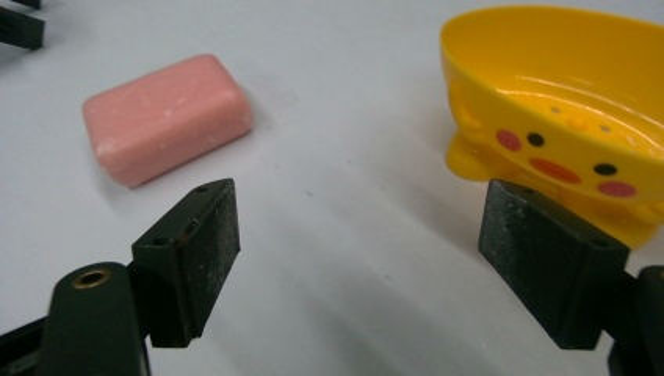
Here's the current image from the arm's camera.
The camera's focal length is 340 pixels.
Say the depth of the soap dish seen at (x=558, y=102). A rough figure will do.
It's about 16 centimetres away.
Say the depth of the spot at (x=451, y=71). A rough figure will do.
It's about 13 centimetres away.
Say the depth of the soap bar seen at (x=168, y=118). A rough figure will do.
It's about 16 centimetres away.
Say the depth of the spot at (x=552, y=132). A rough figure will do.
It's about 10 centimetres away.
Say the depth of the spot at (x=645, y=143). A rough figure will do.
It's about 14 centimetres away.
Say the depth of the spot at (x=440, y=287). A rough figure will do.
It's about 13 centimetres away.
